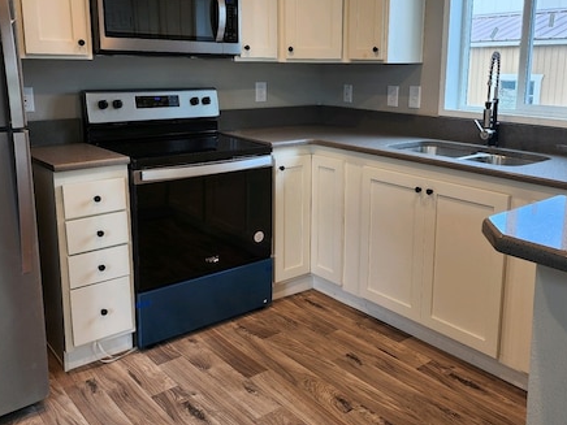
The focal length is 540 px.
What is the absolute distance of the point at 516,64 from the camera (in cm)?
266

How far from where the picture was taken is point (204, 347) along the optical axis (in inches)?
103

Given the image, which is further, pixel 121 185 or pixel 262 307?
pixel 262 307

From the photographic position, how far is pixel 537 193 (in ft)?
6.50

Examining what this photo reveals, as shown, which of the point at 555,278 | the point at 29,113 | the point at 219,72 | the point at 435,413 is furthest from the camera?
the point at 219,72

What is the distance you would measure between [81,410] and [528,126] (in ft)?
7.70

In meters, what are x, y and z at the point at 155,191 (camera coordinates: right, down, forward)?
(-0.57, -0.10, 2.43)

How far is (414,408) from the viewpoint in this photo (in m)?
2.15

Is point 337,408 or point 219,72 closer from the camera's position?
point 337,408

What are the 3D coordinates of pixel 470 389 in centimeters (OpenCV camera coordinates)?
(78, 74, 226)

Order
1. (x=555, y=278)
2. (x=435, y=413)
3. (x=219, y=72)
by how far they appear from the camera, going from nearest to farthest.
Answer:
(x=555, y=278) < (x=435, y=413) < (x=219, y=72)

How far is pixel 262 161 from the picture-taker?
275 centimetres

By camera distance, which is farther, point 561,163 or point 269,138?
point 269,138

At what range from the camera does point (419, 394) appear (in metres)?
2.24

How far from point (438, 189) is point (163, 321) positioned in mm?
1421

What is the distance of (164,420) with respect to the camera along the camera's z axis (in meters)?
2.12

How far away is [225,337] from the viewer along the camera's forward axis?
2719 millimetres

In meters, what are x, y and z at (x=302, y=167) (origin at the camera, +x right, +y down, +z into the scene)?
(0.11, -0.25, 2.97)

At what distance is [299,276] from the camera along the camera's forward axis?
10.3 ft

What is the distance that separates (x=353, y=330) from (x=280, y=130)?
1286 mm

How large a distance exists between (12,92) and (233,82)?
1633 millimetres

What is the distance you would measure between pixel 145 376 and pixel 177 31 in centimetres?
160

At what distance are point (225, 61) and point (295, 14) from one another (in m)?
0.52
